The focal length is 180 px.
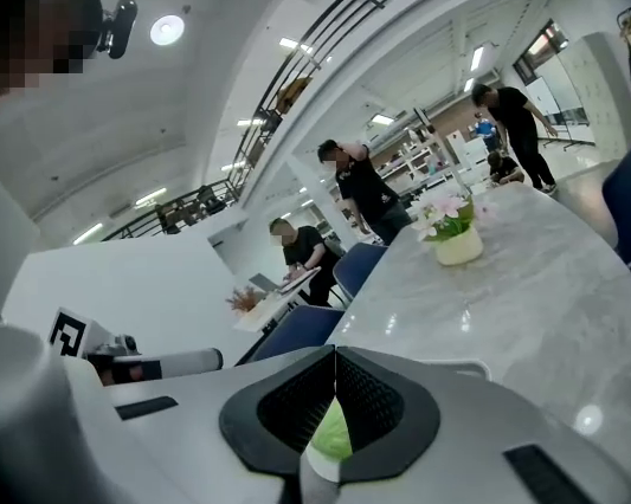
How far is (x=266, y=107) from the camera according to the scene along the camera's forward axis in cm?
292.6

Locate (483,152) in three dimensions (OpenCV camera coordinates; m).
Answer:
(3.817, -2.428, 2.824)

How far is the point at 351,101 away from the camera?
2.389 meters

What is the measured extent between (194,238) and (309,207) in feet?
11.551

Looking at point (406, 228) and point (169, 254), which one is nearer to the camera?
point (406, 228)

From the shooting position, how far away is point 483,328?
20.3 cm

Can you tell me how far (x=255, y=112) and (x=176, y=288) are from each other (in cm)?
349.3

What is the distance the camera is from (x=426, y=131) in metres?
1.738

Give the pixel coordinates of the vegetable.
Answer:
[330, 433]

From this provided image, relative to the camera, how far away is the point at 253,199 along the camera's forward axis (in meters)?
4.298

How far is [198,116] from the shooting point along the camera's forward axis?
3.405m

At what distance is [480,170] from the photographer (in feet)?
9.397

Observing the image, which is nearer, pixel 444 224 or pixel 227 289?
pixel 444 224

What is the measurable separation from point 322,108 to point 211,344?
148.04 inches

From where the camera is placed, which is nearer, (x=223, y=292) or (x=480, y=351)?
(x=480, y=351)

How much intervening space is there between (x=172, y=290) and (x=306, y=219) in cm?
411.0

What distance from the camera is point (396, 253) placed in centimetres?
70.4

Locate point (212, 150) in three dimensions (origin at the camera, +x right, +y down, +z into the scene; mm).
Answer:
(-2928, -2839, 4407)
